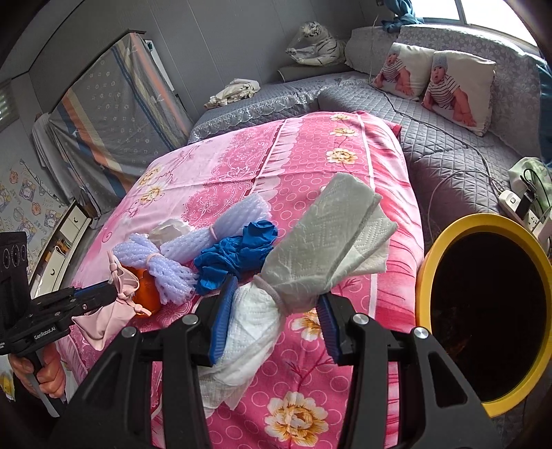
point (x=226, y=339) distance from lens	8 centimeters.
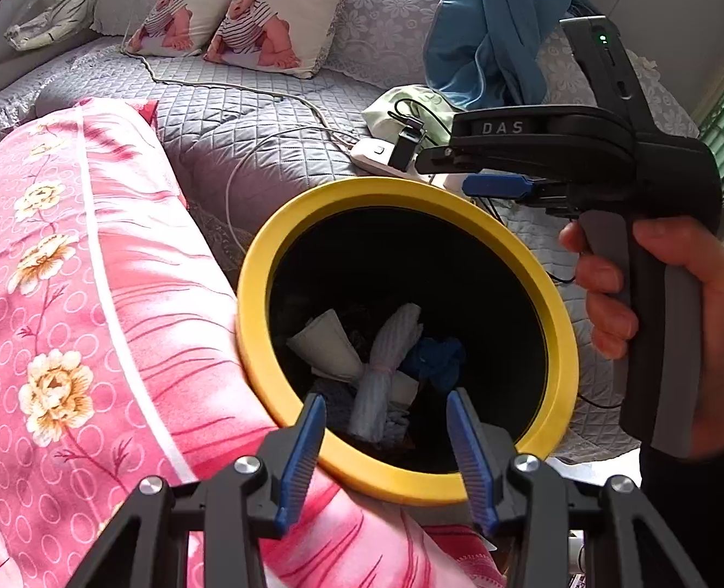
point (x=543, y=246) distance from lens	50 centimeters.
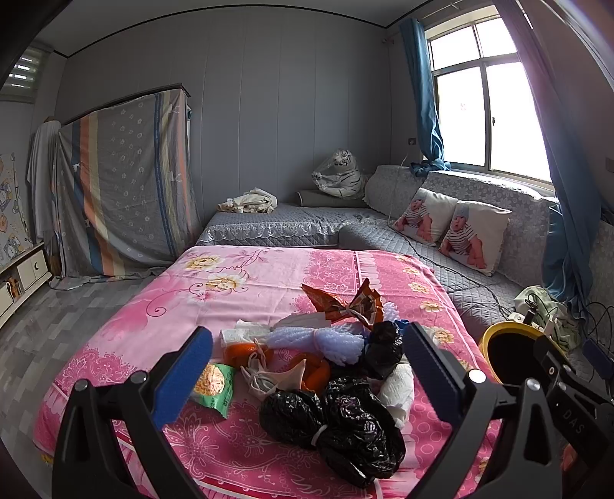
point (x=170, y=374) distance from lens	7 centimeters.
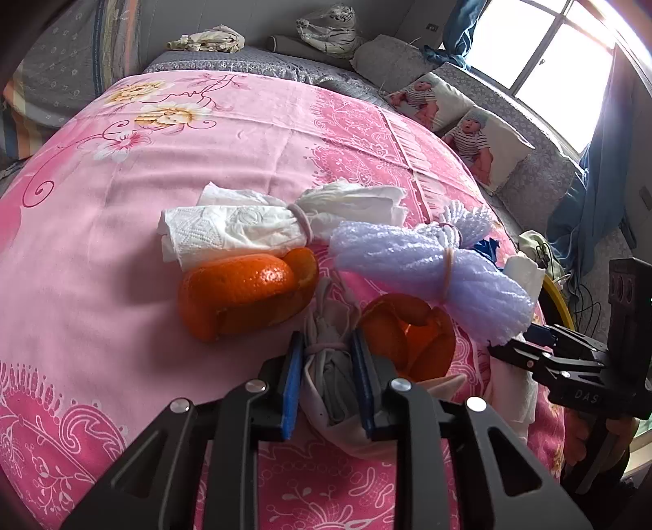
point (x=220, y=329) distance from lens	10 centimeters.
